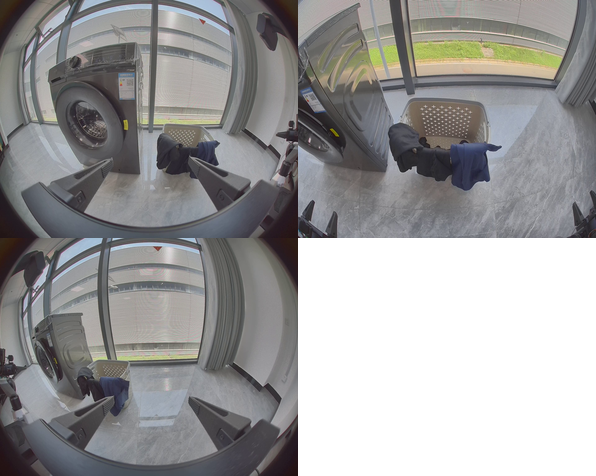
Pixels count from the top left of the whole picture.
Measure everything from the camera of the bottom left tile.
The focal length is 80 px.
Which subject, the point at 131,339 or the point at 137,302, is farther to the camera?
the point at 131,339

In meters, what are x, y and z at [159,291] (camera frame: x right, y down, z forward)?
(0.142, -0.864, 0.896)

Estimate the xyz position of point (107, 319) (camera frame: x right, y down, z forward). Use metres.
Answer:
(-0.572, -0.516, 0.987)

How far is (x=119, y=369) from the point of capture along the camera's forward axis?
725mm

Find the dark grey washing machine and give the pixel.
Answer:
[62, 343]

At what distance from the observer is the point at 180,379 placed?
0.950 metres

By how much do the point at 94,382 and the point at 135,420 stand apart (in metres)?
0.426

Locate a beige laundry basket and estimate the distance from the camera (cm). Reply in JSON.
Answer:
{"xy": [112, 368], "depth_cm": 73.4}

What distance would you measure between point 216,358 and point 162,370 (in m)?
0.840

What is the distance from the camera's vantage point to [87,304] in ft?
2.924

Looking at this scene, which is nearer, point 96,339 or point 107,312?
point 107,312

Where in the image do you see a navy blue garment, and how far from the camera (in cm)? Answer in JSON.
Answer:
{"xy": [116, 390], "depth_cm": 44.9}

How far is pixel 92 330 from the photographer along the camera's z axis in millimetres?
1076

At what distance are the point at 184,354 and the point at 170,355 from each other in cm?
24.6

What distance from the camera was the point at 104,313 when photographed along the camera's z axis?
0.898m

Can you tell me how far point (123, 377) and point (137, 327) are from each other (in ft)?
2.667

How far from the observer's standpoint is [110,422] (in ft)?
1.595

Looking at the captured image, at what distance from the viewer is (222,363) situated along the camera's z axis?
1.012 m

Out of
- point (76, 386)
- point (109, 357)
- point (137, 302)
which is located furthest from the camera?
point (109, 357)

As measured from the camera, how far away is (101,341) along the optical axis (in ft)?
3.798
